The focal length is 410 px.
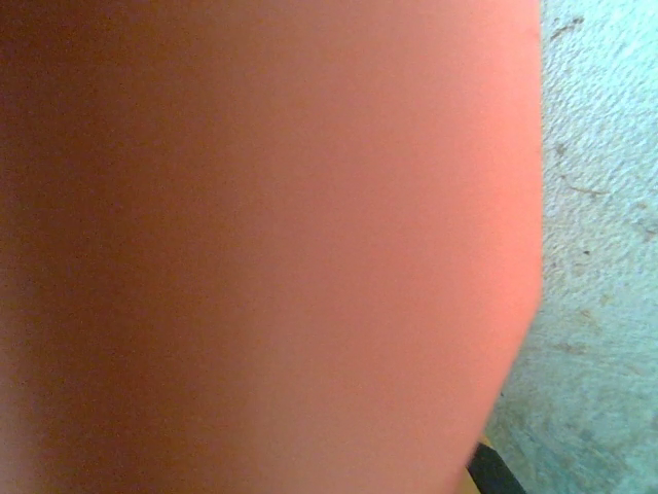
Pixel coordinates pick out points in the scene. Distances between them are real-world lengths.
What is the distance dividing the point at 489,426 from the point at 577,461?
14 mm

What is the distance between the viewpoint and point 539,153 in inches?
2.50

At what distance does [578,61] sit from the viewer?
0.06 metres

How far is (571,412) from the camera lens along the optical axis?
66 millimetres

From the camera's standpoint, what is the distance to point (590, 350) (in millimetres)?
63

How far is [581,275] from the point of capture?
0.205 feet

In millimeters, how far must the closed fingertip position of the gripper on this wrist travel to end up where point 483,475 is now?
44

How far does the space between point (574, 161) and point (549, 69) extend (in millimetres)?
14

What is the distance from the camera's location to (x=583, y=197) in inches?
2.38

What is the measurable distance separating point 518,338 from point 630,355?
15 mm

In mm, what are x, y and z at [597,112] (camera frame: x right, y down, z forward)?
(39, -19, 58)

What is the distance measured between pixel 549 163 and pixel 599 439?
0.04 metres

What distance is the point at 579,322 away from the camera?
64 millimetres

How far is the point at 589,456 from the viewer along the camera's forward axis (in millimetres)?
66

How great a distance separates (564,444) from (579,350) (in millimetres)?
17

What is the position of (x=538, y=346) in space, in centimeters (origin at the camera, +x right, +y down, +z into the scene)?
(3.6, 1.7, 6.8)

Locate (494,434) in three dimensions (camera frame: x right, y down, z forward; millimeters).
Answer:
(31, 35, 75)

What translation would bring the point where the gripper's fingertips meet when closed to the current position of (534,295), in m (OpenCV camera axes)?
(0.034, -0.025, -0.027)

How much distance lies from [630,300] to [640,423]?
0.063 feet

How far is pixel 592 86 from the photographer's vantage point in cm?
5.8
